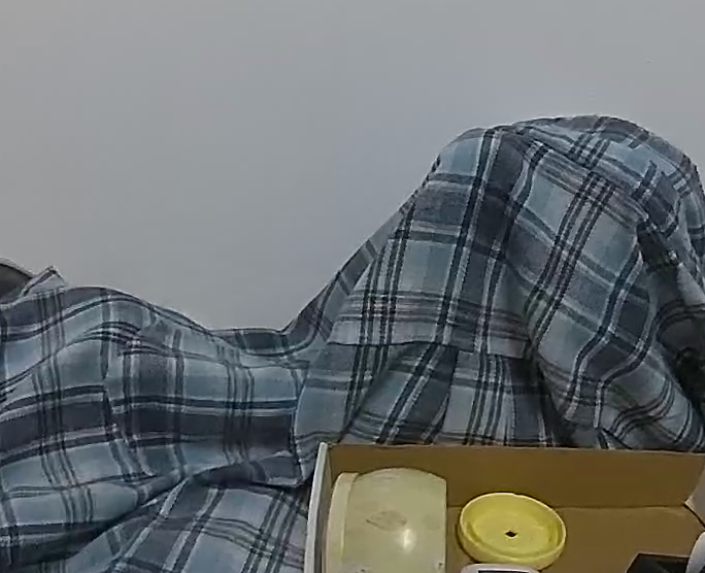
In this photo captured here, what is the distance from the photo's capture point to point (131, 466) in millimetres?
338

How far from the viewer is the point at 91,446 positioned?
336 millimetres

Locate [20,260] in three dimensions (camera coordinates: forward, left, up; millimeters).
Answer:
(496, 287, 39)

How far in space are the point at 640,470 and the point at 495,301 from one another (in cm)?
13.7

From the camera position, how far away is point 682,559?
0.249 metres

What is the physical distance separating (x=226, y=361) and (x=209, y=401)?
3.7 cm

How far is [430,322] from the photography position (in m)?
0.329

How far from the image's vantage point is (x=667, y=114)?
1.471ft

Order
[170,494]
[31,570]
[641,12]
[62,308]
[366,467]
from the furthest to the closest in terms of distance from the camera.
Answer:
[641,12]
[62,308]
[366,467]
[170,494]
[31,570]

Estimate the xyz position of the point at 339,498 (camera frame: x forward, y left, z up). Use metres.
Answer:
(0.236, 0.006, -0.081)

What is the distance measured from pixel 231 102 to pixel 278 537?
31.8 centimetres

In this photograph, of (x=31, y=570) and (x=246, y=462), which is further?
(x=246, y=462)

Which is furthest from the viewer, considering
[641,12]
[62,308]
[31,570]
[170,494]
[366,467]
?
[641,12]

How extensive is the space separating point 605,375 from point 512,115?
22.0cm

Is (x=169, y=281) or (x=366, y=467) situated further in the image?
(x=169, y=281)

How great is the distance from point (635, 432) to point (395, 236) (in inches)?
7.63

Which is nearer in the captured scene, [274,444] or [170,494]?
[170,494]

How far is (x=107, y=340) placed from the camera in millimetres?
348

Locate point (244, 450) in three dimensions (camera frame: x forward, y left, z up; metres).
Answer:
(0.359, 0.064, -0.093)

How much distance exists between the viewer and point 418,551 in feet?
0.709

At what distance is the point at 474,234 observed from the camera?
0.326 metres

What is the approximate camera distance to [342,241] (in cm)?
48.7

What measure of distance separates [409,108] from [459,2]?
0.299ft
